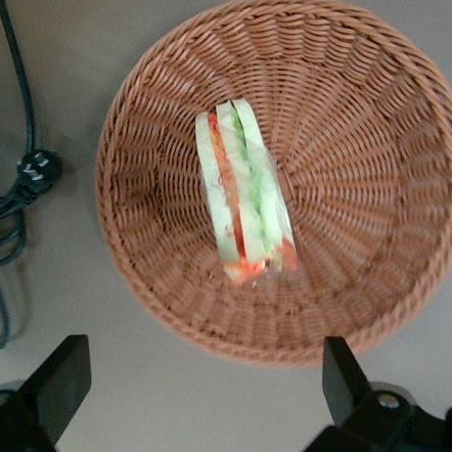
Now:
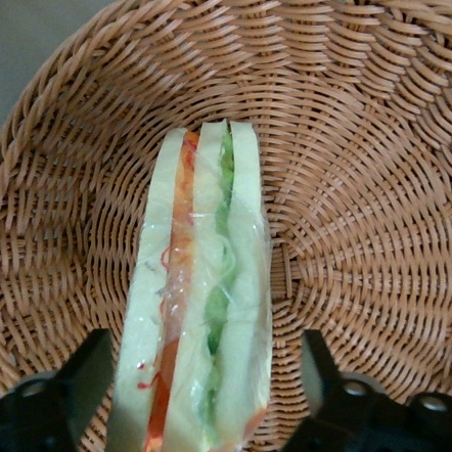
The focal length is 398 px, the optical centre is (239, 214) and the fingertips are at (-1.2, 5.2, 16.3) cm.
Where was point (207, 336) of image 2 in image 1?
[253, 207]
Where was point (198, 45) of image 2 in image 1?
[201, 60]
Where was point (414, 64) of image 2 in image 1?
[330, 40]
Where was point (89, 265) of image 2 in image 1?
[165, 215]
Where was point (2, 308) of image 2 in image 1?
[125, 248]
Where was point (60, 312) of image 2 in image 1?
[156, 247]
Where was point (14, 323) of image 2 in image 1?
[134, 256]
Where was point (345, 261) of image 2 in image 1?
[321, 166]
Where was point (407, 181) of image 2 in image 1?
[347, 109]
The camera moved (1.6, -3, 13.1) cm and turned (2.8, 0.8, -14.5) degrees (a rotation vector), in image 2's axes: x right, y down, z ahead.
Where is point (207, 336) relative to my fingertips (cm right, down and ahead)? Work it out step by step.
Same point in image 1: (253, 207)
Lens distortion: small
Corrected for the turn = (253, 207) rotated by (-2.8, -0.8, 14.5) degrees = (246, 229)
Disparity in y = 229 - 336 = -107 px
Pixels from centre = 229 - 214 = 15 px
Depth = (focal length * move down - pixels from centre * move ahead) / disparity = (398 * (-3) - 15 * 13.1) / (-107) = (-1194 - 196.5) / (-107) = -1390.5 / (-107) = 13.0 cm
Right of the camera = (x - centre x) * depth / focal length = (207 - 239) * 13.0 / 398 = -1.0 cm
Down from the camera = (y - centre y) * depth / focal length = (336 - 214) * 13.0 / 398 = 4.0 cm
Offset = (right, down, depth) - fingertips = (-1.0, 4.0, 13.0) - (-1.2, 5.2, 16.3) = (0.2, -1.2, -3.3) cm
Is that point where the fingertips would close? no
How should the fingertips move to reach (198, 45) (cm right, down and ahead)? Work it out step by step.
Same point in image 1: (201, 60)
Lens distortion: small
Corrected for the turn = (201, 60) rotated by (-2.8, -0.8, 14.5) degrees = (233, 76)
Disparity in x = 233 - 198 = 35 px
Pixels from centre = 233 - 239 = -6 px
Depth = (focal length * move right - pixels from centre * move ahead) / disparity = (398 * 1.6 - (-6) * 13.1) / 35 = (636.8 - (-78.6)) / 35 = 715.4 / 35 = 20.4 cm
Right of the camera = (x - centre x) * depth / focal length = (198 - 239) * 20.4 / 398 = -2.1 cm
Down from the camera = (y - centre y) * depth / focal length = (45 - 214) * 20.4 / 398 = -8.7 cm
Offset = (right, down, depth) - fingertips = (-2.1, -8.7, 20.4) - (-1.2, 5.2, 16.3) = (-0.9, -13.9, 4.1) cm
Is that point where the fingertips would close? no
